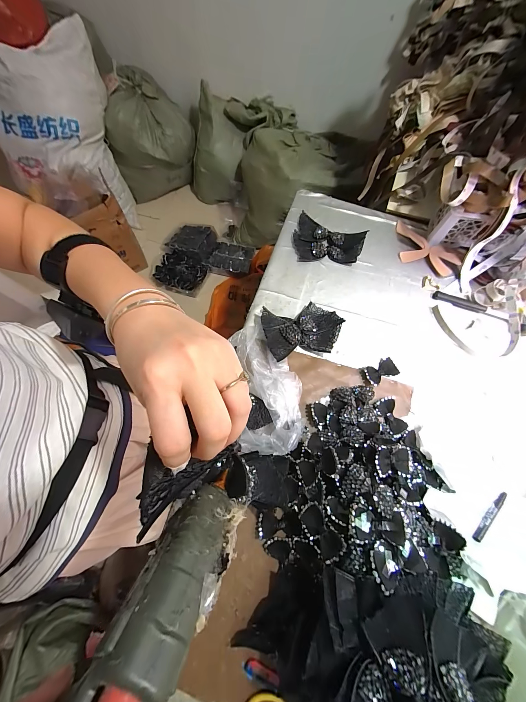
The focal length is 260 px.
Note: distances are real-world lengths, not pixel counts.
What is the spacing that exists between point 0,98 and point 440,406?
6.615 feet

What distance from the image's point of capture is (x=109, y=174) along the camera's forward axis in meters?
1.36

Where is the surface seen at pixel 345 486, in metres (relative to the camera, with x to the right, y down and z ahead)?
(0.152, 0.249, 0.478)

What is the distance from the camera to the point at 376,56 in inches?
45.16

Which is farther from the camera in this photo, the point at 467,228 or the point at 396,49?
the point at 396,49

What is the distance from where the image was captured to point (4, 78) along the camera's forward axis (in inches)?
40.78

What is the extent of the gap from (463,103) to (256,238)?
38.78 inches

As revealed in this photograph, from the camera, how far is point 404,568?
429 mm

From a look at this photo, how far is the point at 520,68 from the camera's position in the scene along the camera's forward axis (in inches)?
26.65

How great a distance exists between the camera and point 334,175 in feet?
4.08

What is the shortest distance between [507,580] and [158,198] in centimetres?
214.9

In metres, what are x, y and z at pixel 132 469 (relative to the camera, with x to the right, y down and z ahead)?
(-0.201, 0.182, 0.398)

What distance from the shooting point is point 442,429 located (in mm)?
617

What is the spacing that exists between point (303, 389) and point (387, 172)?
836mm

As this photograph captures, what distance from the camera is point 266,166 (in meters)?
1.25

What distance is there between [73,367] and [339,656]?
1.900ft

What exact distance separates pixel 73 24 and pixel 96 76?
0.15 meters

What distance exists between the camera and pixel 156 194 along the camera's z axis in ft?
5.40

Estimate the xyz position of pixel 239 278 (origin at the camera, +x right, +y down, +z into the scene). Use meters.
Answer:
(-0.133, -0.407, 1.449)

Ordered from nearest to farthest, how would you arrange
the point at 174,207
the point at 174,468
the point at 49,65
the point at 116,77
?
1. the point at 174,468
2. the point at 49,65
3. the point at 116,77
4. the point at 174,207

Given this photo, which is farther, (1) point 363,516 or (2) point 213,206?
(2) point 213,206

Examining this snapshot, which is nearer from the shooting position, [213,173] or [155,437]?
[155,437]

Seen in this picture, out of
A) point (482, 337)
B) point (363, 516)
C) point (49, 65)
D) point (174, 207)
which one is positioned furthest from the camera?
point (174, 207)
